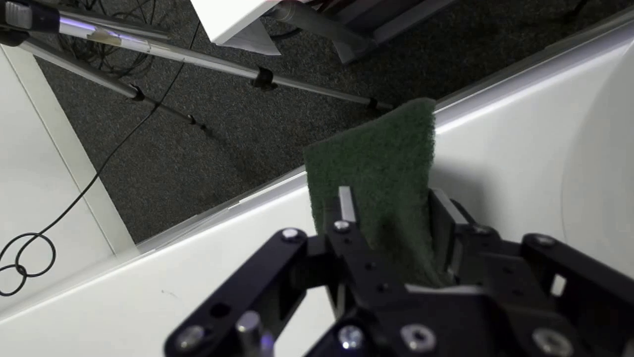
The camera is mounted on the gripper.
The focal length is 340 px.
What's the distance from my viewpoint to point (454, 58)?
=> about 984 mm
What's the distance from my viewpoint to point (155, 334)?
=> about 378 mm
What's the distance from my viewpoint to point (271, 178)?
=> about 1326 mm
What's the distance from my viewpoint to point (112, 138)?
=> about 1618 mm
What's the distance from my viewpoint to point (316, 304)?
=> about 288 mm
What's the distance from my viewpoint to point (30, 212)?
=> about 1408 mm
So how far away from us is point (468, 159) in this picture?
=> about 218 mm
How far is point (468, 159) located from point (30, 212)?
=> about 1744 mm
